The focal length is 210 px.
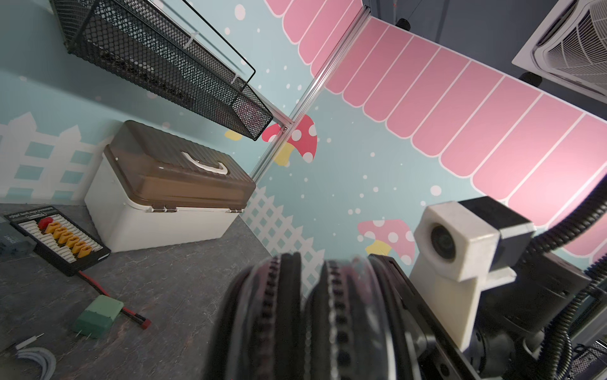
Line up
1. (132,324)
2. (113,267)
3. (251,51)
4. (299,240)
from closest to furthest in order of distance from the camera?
(132,324)
(113,267)
(251,51)
(299,240)

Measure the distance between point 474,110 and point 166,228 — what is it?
36.52 inches

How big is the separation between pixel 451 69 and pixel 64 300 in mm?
1087

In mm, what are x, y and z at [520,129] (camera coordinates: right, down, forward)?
(627, -150, 619)

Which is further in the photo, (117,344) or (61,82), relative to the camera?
(61,82)

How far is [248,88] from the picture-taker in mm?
613

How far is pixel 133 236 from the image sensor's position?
440 mm

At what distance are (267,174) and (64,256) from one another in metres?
0.652

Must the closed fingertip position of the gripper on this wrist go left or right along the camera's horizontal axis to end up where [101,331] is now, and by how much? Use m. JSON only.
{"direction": "left", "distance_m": 0.312}

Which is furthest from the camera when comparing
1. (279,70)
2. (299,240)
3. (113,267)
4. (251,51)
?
(299,240)

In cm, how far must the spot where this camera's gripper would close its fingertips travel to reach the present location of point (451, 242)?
8.4

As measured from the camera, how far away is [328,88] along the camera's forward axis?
2.891ft

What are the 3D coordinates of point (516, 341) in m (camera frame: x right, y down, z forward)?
(0.163, 0.114, 0.164)

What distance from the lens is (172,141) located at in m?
0.511

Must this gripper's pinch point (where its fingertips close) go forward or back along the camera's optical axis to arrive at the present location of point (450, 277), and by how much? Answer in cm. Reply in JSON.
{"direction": "forward", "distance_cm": 1.9}

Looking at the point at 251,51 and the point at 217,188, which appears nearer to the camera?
the point at 217,188

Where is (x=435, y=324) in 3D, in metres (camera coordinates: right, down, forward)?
(0.088, 0.089, 0.144)

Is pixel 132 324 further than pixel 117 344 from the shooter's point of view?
Yes

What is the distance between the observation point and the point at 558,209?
0.569 m

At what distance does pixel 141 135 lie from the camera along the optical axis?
43.9 centimetres

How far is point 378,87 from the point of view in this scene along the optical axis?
2.626ft

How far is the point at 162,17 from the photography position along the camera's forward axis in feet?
1.315

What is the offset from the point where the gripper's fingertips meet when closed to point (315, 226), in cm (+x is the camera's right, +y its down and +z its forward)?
(3.9, 10.3, 73.4)

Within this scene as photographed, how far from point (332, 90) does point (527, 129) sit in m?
0.630

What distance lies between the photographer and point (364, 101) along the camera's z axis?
81.5 cm

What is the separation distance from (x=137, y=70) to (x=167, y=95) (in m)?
0.054

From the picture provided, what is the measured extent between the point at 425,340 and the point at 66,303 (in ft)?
1.654
